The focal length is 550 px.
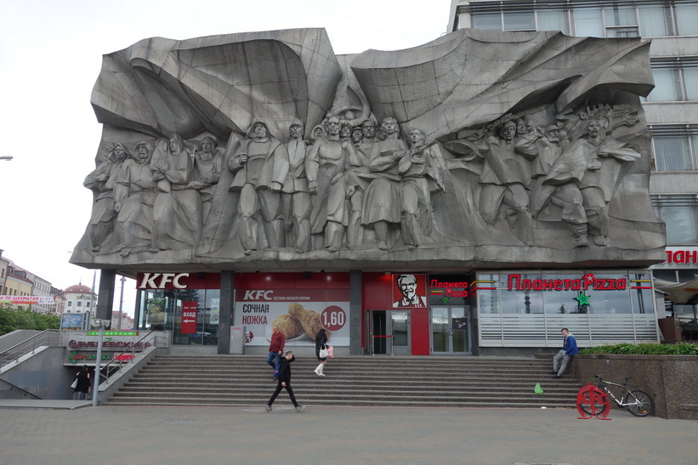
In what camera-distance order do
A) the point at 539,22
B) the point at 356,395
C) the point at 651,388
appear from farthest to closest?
the point at 539,22 → the point at 356,395 → the point at 651,388

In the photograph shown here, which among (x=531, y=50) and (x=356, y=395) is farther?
(x=531, y=50)

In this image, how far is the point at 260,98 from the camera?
23.7m

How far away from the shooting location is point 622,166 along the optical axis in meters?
22.8

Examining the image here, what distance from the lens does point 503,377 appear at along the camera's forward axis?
18.2m

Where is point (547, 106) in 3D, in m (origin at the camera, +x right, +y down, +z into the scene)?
(8.65, -5.47, 23.84)

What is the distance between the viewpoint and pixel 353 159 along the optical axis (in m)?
23.0

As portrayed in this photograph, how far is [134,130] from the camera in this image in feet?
85.3

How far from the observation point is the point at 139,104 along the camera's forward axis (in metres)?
25.0

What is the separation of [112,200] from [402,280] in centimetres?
1394

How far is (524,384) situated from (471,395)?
78.7 inches

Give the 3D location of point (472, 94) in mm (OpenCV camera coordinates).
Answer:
(5086, -5682, 22625)

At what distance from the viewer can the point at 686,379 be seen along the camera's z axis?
42.5 ft

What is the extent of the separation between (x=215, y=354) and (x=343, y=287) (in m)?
6.73

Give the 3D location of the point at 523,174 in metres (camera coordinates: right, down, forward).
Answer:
(7.31, -2.43, 23.02)

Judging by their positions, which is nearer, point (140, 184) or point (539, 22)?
point (140, 184)

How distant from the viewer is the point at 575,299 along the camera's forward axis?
23.4 m

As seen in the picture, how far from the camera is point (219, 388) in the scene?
17.5 metres

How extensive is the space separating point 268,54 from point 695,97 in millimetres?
23403

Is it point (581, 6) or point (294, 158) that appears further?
point (581, 6)

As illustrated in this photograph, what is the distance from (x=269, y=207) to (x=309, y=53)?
6.52m

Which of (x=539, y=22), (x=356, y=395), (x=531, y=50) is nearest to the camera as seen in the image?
(x=356, y=395)

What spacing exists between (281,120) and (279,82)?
158 centimetres
